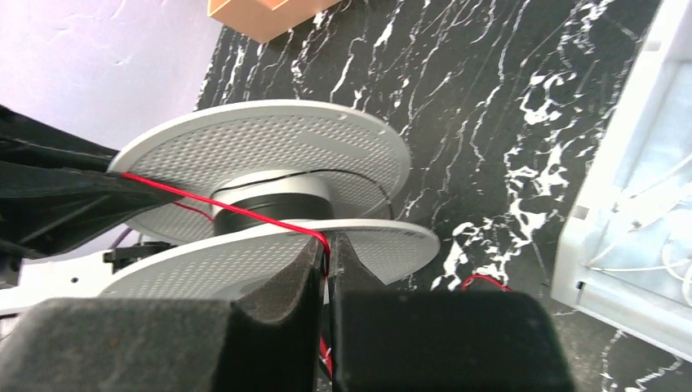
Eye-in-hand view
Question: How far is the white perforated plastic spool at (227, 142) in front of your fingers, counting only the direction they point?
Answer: About 5.6 centimeters along the axis.

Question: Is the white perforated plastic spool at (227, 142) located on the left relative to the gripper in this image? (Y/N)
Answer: Y

